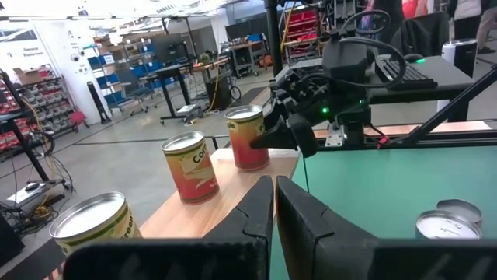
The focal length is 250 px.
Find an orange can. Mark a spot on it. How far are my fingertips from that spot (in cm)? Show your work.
Where the fingertips would meet: at (274, 186), depth ≈ 11.0 cm
Orange can: at (244, 116), depth ≈ 42.2 cm
Ahead = object depth - fingertip depth = 42.2 - 11.0 = 31.2 cm
Right of the fingertips ≈ -2.1 cm
Down from the fingertips ≈ -6.3 cm
Total distance = sqrt(ahead^2 + right^2 + down^2) = sqrt(31.2^2 + (-2.1)^2 + (-6.3)^2) = 31.9 cm
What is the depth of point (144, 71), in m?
5.44
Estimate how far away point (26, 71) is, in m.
4.47
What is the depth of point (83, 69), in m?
5.02
